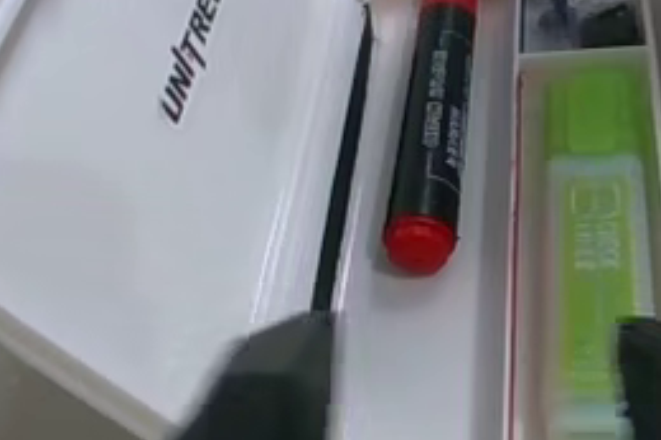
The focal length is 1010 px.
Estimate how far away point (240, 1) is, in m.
0.247
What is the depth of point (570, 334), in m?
0.222
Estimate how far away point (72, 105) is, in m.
0.191
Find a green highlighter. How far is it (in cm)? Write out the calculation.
Pixel: (601, 281)
Endpoints: (547, 258), (649, 258)
Size in pixels = 649 − 547 = 102 px
Physical size ≈ 2.3 cm
Depth = focal length × physical size / size in pixels = 1010 × 2.3 / 102 = 22.8 cm
